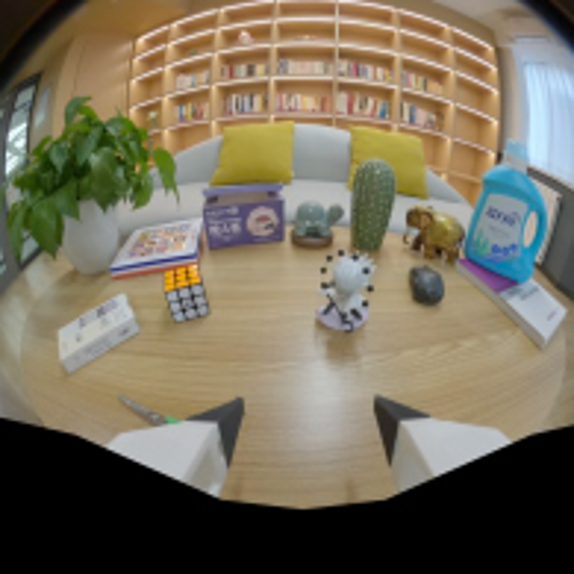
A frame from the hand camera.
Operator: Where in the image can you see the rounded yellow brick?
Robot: I don't see a rounded yellow brick.
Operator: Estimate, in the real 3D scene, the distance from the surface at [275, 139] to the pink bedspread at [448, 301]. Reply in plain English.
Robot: This image doesn't seem to have a pink bedspread in it.
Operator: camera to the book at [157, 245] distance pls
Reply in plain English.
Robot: The distance between the lens and the book at [157, 245] is 18.7 inches.
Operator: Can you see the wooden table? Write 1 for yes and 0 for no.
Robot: 1
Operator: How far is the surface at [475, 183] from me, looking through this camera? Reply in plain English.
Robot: The camera sees the surface at [475, 183] at a depth of 83.2 inches.
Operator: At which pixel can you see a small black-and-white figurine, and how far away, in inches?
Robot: [345, 289], 10.8 inches
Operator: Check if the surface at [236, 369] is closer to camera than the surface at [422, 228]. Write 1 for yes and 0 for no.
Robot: 1
